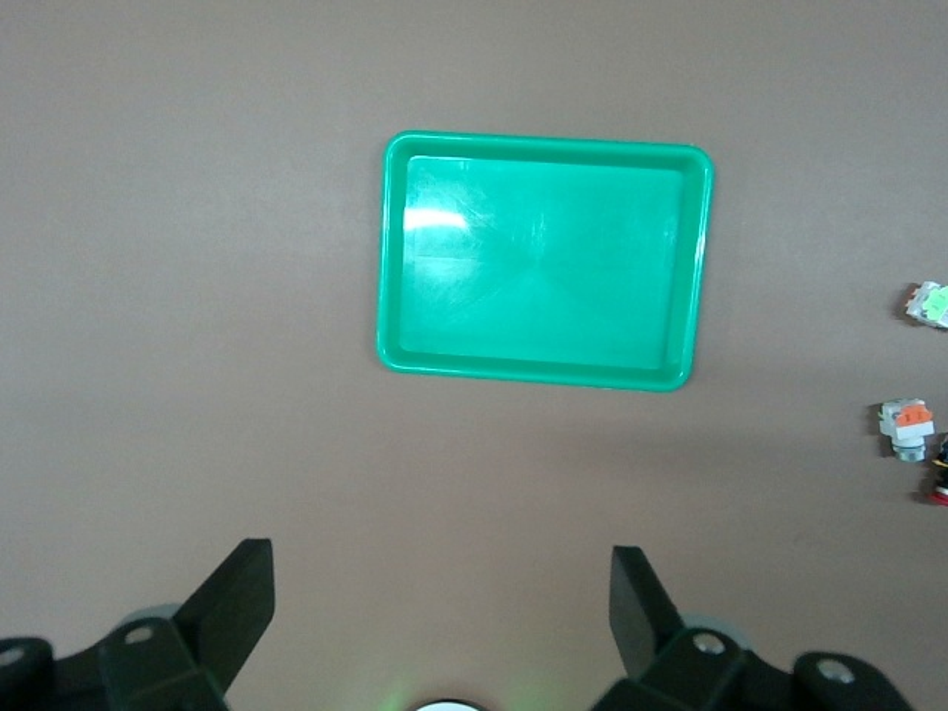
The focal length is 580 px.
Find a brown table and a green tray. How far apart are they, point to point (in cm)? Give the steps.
Brown table: at (191, 298), depth ≈ 64.9 cm
Green tray: at (547, 259), depth ≈ 62.0 cm
Offset in the image plane ≈ 40.2 cm
Depth offset = 64.9 - 62.0 = 2.9 cm
Total distance = sqrt(offset in the image plane^2 + depth offset^2) = sqrt(40.2^2 + 2.9^2) = 40.3 cm
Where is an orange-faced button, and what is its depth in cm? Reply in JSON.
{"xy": [905, 428], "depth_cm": 59.9}
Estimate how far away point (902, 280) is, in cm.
60.5
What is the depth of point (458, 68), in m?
0.598
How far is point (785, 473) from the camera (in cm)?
64.1
